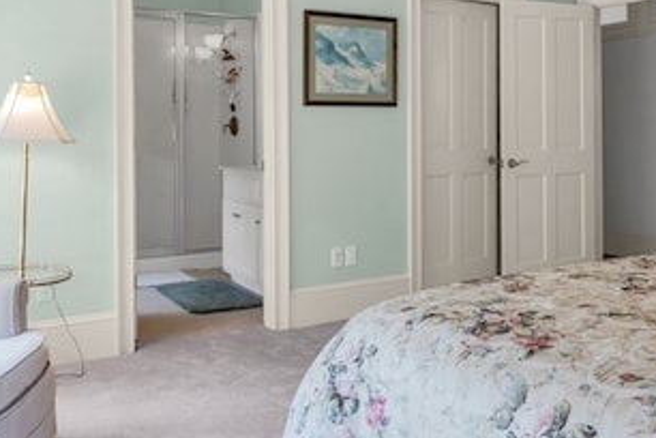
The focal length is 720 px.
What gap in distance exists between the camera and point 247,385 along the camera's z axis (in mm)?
3238

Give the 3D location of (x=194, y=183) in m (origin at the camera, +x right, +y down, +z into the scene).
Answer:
(-1.14, -0.31, 6.16)

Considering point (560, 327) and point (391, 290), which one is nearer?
point (560, 327)

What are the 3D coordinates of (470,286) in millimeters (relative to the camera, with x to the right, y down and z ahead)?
(395, 182, 2017)

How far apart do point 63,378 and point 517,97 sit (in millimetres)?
3135

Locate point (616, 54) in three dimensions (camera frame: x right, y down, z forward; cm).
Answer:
(264, -151, 647)

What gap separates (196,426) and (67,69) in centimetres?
178

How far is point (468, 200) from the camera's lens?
4802mm

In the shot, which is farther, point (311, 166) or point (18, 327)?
point (311, 166)

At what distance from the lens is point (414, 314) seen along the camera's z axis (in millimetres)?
1737

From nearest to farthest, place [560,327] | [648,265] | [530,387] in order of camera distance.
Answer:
1. [530,387]
2. [560,327]
3. [648,265]

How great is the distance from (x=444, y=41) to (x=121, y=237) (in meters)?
2.40

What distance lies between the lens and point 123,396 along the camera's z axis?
3.11 meters

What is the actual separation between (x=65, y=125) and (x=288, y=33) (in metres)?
1.30

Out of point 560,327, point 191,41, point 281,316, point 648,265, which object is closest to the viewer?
point 560,327

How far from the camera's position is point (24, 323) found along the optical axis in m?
2.60

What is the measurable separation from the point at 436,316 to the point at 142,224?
4.62 metres

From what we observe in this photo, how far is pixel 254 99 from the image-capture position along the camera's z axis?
244 inches

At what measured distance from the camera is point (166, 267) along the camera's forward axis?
601cm

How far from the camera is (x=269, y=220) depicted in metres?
4.06

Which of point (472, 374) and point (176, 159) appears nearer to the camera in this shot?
point (472, 374)

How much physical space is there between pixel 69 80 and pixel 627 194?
4.98 meters

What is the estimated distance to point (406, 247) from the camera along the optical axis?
4.47 meters
